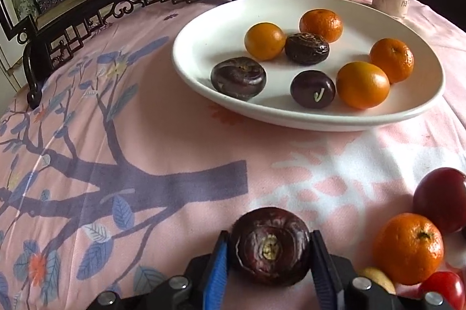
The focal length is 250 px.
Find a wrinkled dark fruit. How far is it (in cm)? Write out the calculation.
Location: (269, 238)
Edge pixels: (229, 244), (309, 248)
Span in pixels = √((309 − 229)² + (248 − 244)²) = 80 px
Actual span ≈ 3.7 cm
Distance = focal length × actual span / span in pixels = 250 × 3.7 / 80 = 11.6 cm
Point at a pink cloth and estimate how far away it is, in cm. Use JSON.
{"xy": [98, 189], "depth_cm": 14.9}
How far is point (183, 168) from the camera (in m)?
0.15
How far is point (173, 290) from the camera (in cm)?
7.3
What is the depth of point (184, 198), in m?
0.14
